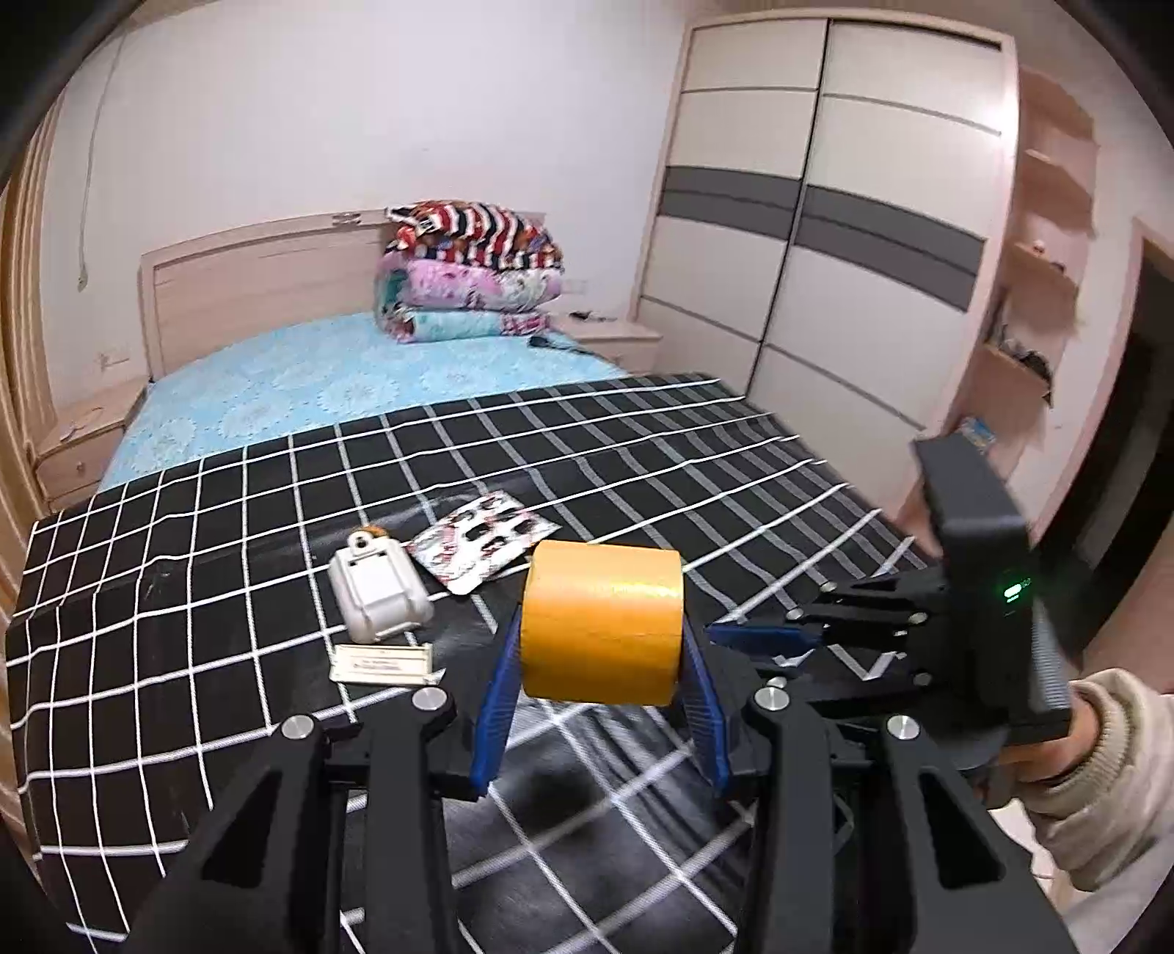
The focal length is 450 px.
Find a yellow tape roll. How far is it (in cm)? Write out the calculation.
Position in the image: (602, 622)
Endpoints: (521, 618), (681, 630)
Span in pixels = √((681 − 521)² + (630 − 618)²) = 160 px
Actual span ≈ 3.9 cm
Distance from the camera = focal length × actual span / span in pixels = 450 × 3.9 / 160 = 11.0 cm
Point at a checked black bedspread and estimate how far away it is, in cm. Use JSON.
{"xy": [660, 470], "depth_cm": 41.7}
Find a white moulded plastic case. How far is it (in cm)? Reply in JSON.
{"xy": [372, 596], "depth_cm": 22.2}
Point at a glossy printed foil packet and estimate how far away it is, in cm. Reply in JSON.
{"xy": [484, 541], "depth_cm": 29.1}
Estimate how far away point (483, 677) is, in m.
0.09
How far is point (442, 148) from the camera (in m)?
1.33
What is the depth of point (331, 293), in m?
1.43
